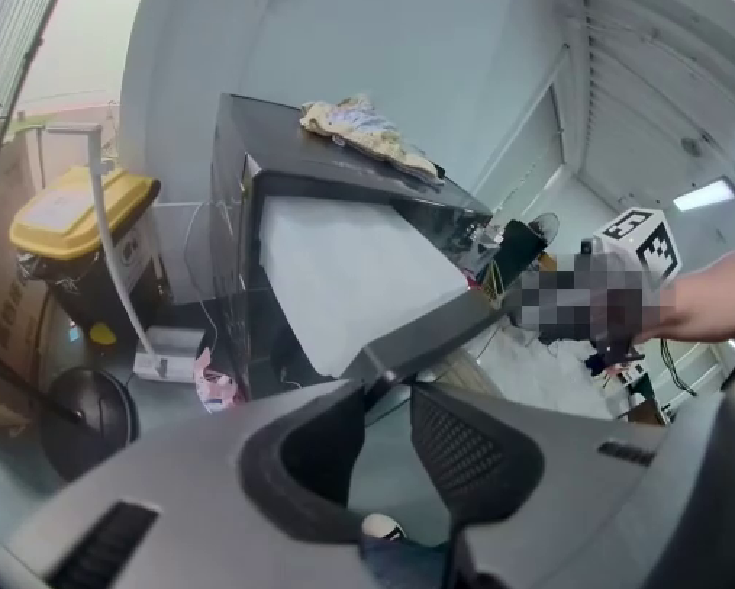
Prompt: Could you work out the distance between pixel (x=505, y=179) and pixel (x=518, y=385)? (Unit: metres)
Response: 2.628 m.

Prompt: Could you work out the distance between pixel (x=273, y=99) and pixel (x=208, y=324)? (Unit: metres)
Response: 0.922 m.

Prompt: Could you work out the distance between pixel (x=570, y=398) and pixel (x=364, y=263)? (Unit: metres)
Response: 3.438 m.

